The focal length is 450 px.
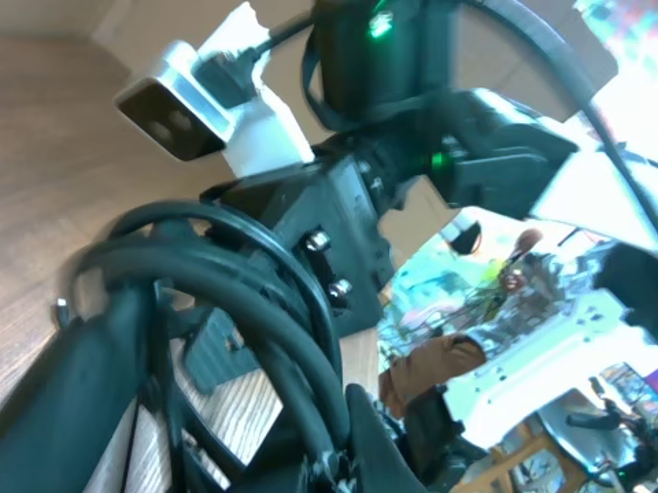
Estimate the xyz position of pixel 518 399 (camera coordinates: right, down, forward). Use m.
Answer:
(0.182, 0.147, 0.423)

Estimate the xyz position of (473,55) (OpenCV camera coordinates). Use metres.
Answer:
(0.261, -0.346, 0.797)

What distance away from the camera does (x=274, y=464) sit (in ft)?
0.198

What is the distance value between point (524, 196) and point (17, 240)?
1.485 ft

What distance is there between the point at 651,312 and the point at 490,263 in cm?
227.6

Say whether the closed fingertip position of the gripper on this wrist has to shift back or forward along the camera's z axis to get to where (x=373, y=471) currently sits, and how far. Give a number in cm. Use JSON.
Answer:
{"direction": "back", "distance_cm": 3.7}

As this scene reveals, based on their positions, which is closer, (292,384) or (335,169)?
(292,384)

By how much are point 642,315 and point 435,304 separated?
7.777 ft

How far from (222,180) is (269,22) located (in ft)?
0.986

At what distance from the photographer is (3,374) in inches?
13.39

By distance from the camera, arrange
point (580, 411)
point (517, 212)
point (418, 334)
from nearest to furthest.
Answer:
point (517, 212)
point (580, 411)
point (418, 334)

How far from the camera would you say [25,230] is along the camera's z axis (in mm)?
444

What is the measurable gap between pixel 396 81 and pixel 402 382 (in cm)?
106.7

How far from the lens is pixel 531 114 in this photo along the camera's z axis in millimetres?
268

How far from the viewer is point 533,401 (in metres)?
0.422

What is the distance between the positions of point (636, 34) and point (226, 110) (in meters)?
2.582

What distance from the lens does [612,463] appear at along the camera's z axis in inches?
56.97

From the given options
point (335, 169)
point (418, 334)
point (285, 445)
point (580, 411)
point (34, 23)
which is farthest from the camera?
point (418, 334)

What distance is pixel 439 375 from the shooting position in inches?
44.42

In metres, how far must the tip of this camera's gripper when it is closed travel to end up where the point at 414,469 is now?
0.431

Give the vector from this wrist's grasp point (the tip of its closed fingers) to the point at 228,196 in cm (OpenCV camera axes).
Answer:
(-4.4, -5.6, 9.9)

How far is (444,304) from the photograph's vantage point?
2.676 metres

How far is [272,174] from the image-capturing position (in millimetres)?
192

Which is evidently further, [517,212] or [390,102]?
[517,212]

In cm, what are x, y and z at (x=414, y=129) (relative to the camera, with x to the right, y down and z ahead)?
(4.9, -6.7, 25.3)

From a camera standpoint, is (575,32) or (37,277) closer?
(37,277)

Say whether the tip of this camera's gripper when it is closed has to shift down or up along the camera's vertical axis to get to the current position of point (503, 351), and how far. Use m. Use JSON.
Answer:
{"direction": "down", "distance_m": 0.073}
